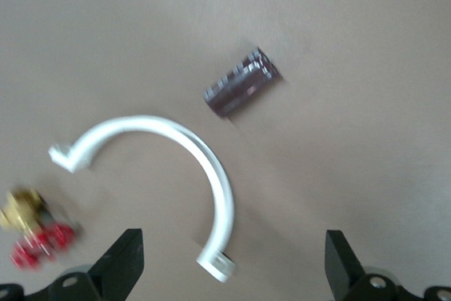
**Question:** If a pointer moved straight across the picture from right to left, would it pass the white curved clip before the dark brown electrolytic capacitor?
**Answer:** no

**Question:** From the camera's view, which side of the dark brown electrolytic capacitor should you push, left or right, to slide it away from the white curved clip?
**Answer:** left

**Question:** Once the picture is rotated 180 degrees, which would have the larger top-origin y pixel value, the white curved clip or the dark brown electrolytic capacitor?
**Answer:** the dark brown electrolytic capacitor

**Question:** Cropping in from just one edge, from which edge, top or bottom, would the white curved clip survive longer than the dark brown electrolytic capacitor?
**Answer:** top

